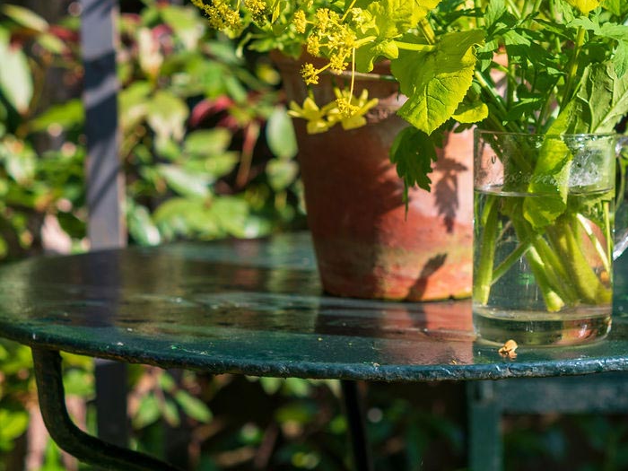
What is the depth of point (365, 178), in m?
2.539
